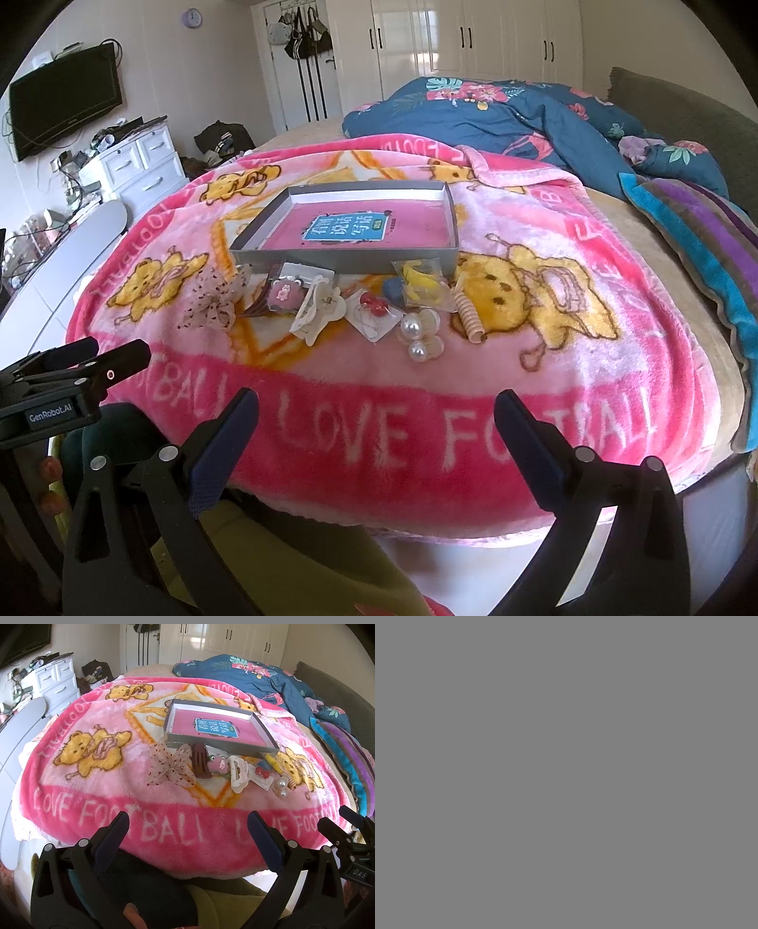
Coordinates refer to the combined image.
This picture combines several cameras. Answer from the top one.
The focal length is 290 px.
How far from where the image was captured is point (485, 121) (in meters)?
0.566

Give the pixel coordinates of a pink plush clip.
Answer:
[284,295]

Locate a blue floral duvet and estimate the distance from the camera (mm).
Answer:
[497, 113], 549 mm

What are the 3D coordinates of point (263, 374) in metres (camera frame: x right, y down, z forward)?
(-0.109, 0.060, 0.260)

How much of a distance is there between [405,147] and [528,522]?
2.370 ft

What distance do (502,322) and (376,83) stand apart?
2.765 m

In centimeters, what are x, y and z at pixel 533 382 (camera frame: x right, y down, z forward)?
(13.8, 6.2, 22.6)

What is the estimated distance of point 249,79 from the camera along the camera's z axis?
216.3 centimetres

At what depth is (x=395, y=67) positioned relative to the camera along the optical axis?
1.932 metres

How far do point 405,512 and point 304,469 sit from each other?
0.286 ft

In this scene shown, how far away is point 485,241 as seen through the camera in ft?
1.251

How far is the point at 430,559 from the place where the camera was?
434mm

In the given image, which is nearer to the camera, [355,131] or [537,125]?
[537,125]

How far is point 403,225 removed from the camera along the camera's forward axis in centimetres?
42.6

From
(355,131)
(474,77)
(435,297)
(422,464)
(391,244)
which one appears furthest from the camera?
(474,77)

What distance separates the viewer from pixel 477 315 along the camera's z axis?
274 mm

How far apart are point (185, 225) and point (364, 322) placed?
0.525m

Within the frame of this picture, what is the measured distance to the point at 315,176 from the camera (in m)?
0.637

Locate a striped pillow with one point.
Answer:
(710, 245)

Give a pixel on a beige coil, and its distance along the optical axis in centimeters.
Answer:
(469, 318), 26.9 centimeters

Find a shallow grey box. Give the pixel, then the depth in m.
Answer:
[332,259], 0.346 m

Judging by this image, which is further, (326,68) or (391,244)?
(326,68)

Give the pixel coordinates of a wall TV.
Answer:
(66, 99)
